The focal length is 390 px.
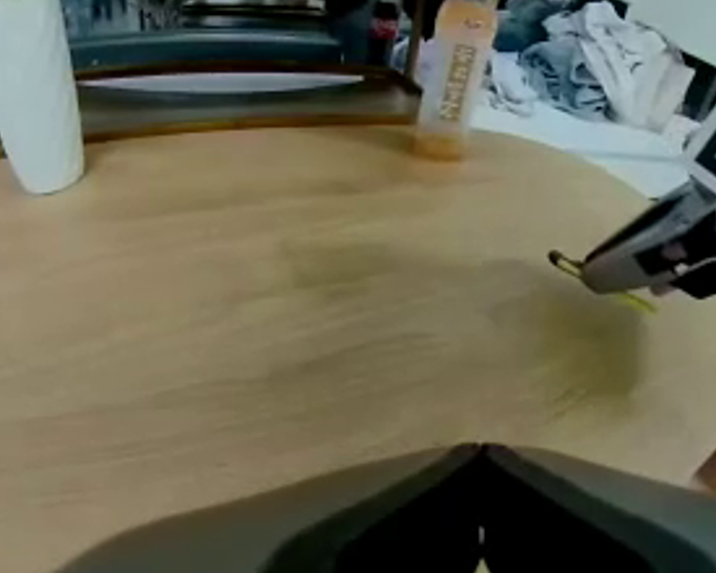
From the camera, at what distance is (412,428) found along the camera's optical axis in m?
0.203

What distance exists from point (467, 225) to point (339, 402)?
0.209 m

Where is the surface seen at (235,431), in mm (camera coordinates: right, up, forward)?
(-64, -72, 201)

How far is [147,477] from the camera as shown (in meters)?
0.180

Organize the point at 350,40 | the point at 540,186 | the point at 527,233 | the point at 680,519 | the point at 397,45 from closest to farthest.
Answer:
1. the point at 680,519
2. the point at 527,233
3. the point at 540,186
4. the point at 397,45
5. the point at 350,40

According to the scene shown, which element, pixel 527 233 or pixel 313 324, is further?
pixel 527 233

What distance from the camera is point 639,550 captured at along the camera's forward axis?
0.044 meters

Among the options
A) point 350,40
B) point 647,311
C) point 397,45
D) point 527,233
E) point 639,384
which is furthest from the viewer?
point 350,40

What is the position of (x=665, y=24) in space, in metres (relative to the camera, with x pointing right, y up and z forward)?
(1.030, 0.951, 0.925)

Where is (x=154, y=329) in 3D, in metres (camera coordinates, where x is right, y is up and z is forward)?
(-0.126, -0.027, 0.245)

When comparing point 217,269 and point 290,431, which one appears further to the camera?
point 217,269

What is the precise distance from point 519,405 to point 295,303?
0.155 meters

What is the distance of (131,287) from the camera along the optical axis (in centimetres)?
26.8

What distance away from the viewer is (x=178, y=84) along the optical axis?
26.20 inches

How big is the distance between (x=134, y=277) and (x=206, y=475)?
0.154 m

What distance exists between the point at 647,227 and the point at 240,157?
39.0 centimetres

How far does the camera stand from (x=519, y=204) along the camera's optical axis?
38.5cm

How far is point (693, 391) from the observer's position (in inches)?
8.27

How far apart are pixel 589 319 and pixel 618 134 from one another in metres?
1.075

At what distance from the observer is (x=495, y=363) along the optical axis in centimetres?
23.4

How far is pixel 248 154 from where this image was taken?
0.417 metres

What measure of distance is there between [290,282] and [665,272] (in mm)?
252
